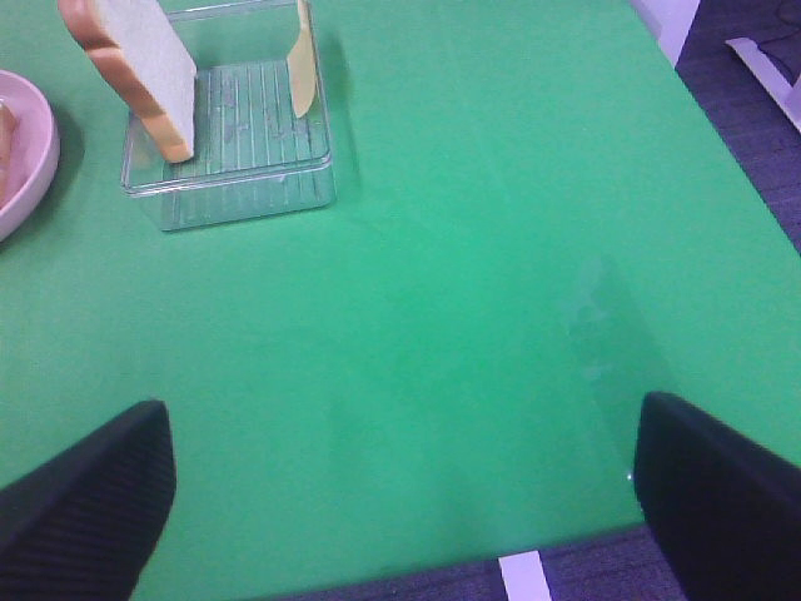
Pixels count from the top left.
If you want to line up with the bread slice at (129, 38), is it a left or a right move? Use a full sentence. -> The bread slice at (129, 38) is positioned to the gripper's left.
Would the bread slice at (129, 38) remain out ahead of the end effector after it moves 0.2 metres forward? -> Yes
